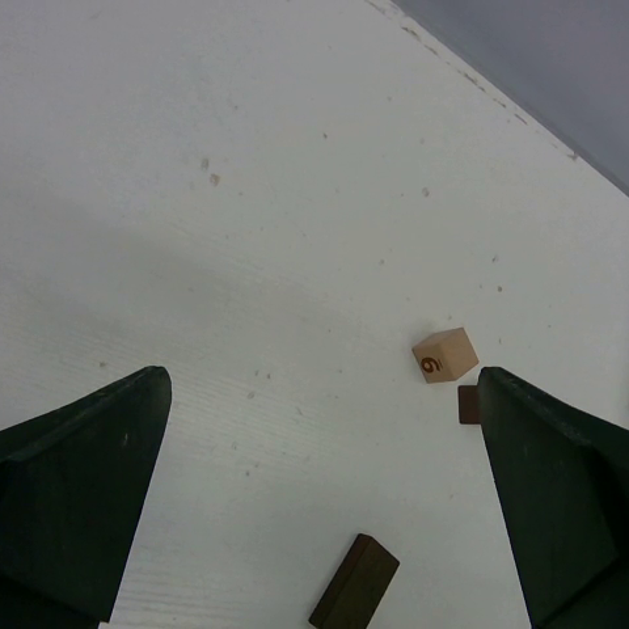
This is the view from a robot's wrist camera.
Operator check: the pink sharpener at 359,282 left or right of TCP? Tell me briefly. I don't see a pink sharpener.
Any dark block in view? Yes or no? yes
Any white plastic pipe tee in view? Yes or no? no
